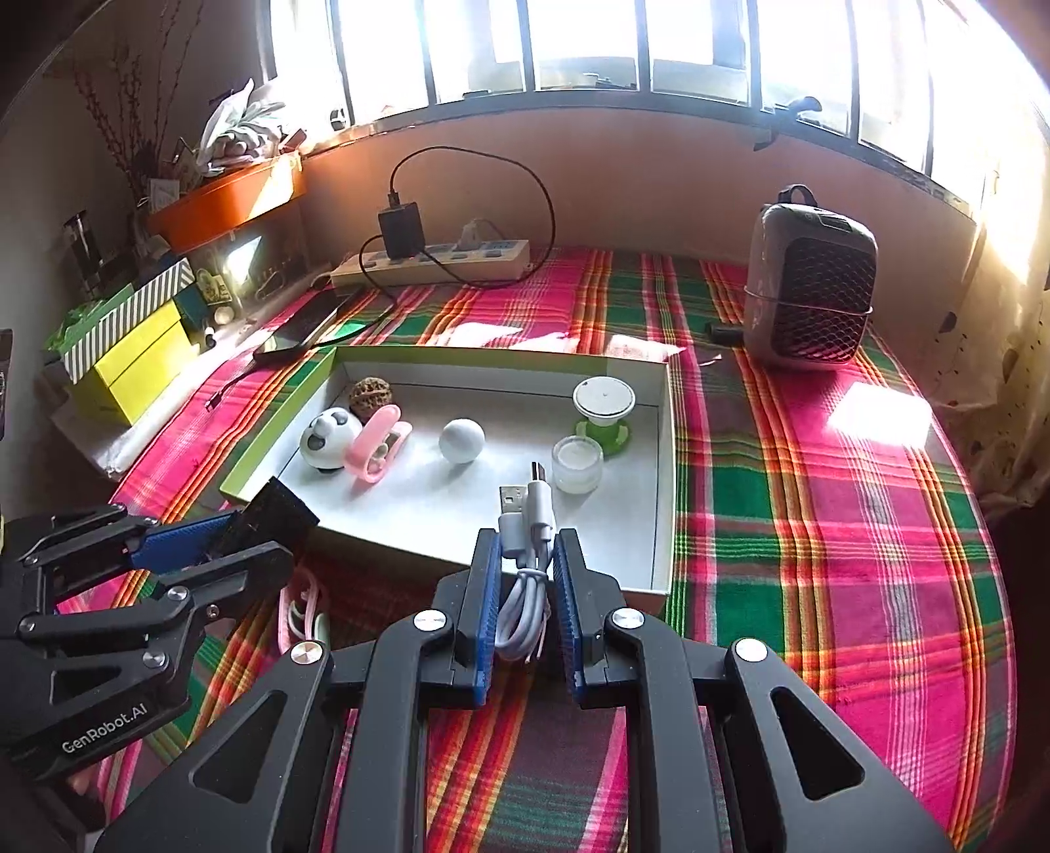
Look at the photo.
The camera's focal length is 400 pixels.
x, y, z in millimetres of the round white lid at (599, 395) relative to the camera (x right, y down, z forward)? (42, -25, 218)
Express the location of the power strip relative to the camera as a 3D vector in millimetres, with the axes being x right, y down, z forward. (-27, -200, 412)
